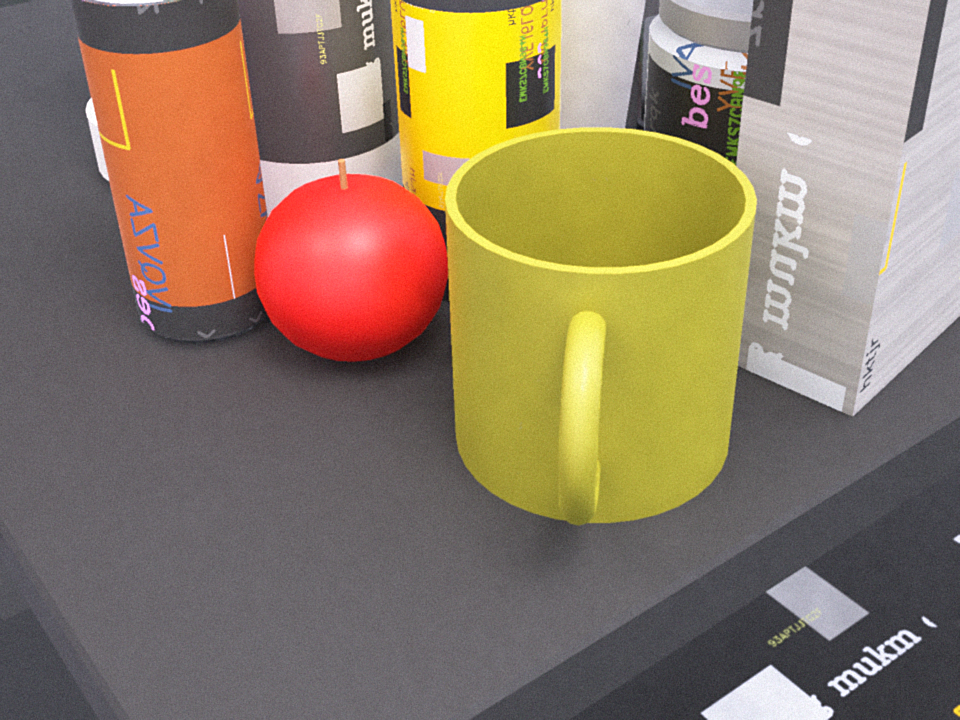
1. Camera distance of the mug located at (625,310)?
~33.5 cm
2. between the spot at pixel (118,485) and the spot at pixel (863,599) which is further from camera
The spot at pixel (863,599)
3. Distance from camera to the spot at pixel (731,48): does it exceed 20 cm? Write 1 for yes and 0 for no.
1
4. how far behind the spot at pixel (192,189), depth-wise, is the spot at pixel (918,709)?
~73.1 cm
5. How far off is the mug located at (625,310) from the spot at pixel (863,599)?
~102.9 cm
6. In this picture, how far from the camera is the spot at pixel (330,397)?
~43.5 cm
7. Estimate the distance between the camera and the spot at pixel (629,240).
~41.9 cm
